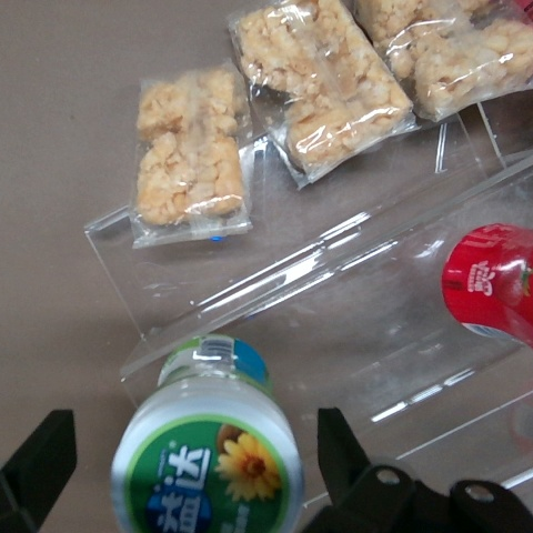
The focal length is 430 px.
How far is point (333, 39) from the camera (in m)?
0.240
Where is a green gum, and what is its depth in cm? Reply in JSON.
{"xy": [208, 464], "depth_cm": 11.6}
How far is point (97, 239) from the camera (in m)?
0.287
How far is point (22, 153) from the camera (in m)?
0.285
